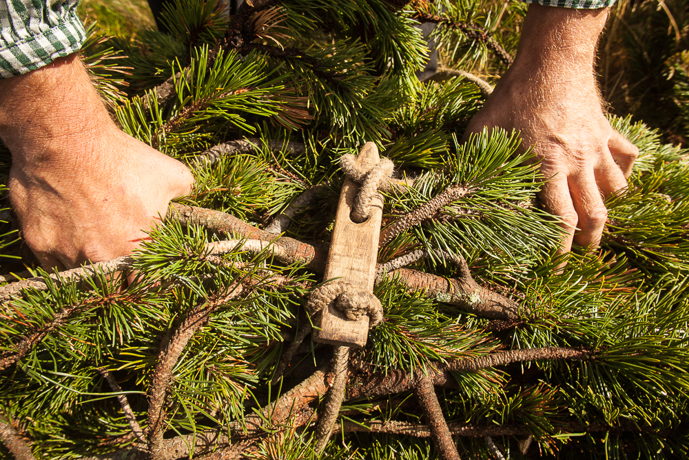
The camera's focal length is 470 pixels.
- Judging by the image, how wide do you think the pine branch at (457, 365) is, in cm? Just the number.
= 1.8
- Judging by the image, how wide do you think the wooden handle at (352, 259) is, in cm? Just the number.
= 3.3
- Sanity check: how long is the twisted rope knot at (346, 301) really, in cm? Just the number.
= 4.9
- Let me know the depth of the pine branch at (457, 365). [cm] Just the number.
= 38.1
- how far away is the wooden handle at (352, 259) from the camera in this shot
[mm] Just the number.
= 337
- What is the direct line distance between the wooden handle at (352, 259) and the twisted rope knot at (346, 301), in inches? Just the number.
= 1.4
